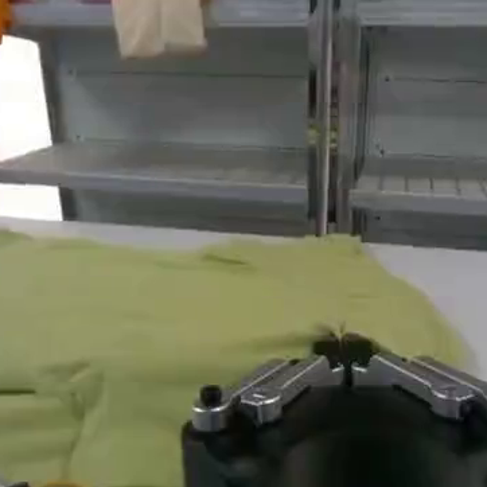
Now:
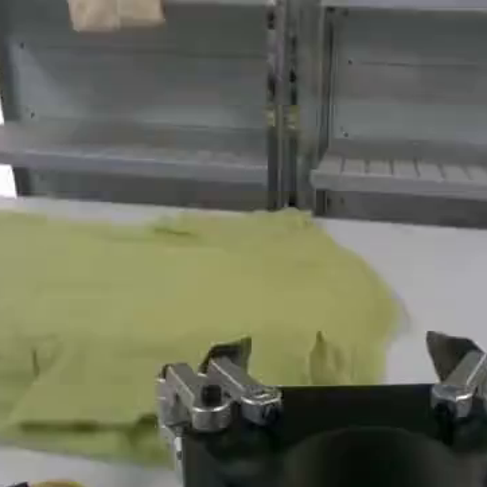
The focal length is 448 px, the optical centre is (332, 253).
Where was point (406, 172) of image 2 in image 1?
[447, 190]
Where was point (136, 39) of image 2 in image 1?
[178, 63]
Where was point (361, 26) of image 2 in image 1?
[399, 44]
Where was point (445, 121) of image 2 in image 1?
[486, 137]
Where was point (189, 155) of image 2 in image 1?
[228, 175]
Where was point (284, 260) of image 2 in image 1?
[336, 289]
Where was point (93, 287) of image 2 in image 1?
[148, 318]
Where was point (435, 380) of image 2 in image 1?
out of view
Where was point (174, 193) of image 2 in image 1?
[212, 211]
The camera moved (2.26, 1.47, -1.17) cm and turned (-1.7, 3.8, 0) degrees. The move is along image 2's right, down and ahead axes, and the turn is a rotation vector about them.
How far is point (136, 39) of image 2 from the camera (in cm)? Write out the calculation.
Match in image 1: (178, 63)
Lens distortion: small
Corrected for the turn = (178, 63) rotated by (1.7, -3.8, 0) degrees = (142, 42)
Parallax in x = 142 - 136 = 6 px, too small to triangulate
Depth by eye ≈ 126.5 cm
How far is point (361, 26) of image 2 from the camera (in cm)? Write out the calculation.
Match in image 1: (399, 44)
Lens distortion: small
Corrected for the turn = (399, 44) rotated by (1.7, -3.8, 0) degrees = (370, 29)
Parallax in x = 370 - 361 = 9 px, too small to triangulate
Depth by eye ≈ 120.1 cm
